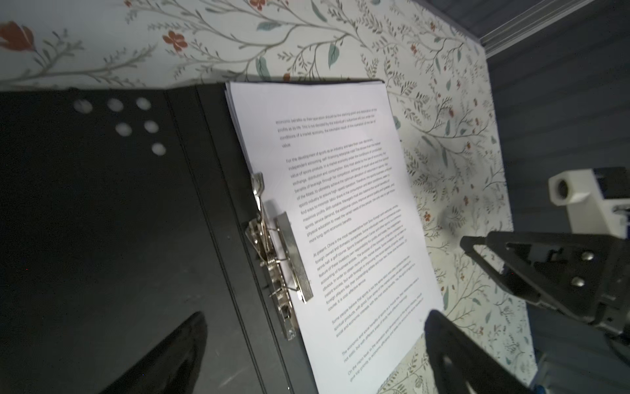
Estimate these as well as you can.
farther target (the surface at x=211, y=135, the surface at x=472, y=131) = the surface at x=472, y=131
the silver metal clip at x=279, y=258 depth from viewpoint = 188 millimetres
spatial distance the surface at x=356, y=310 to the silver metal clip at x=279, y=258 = 109 millimetres
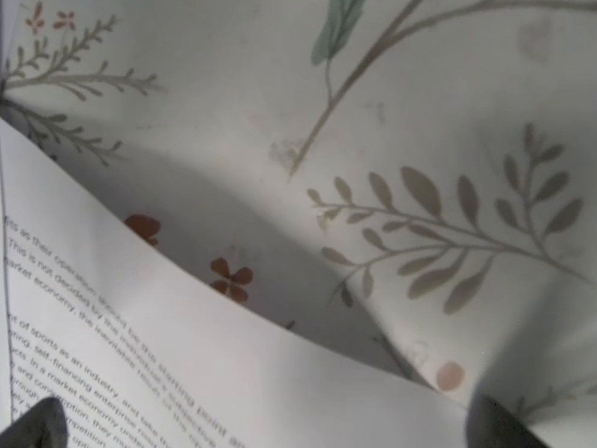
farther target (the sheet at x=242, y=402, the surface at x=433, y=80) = the sheet at x=242, y=402
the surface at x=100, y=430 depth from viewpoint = 137 millimetres
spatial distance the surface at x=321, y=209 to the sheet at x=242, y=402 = 61 millimetres
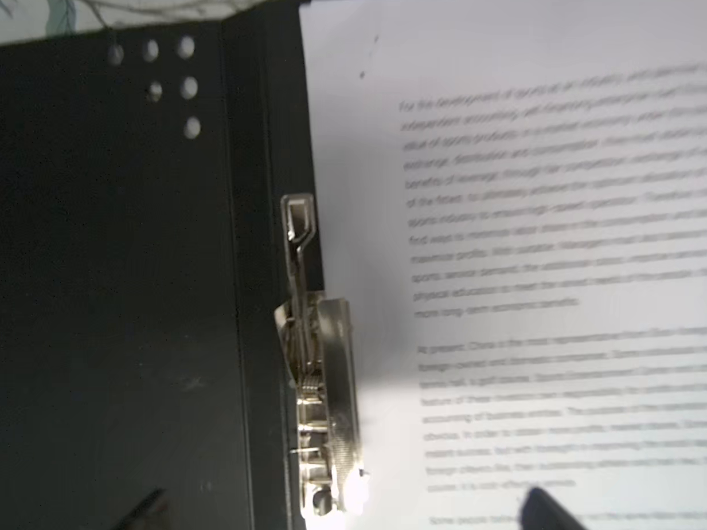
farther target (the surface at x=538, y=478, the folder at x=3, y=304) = the folder at x=3, y=304
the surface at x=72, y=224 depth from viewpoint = 168 millimetres
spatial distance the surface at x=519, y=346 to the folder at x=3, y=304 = 223 millimetres
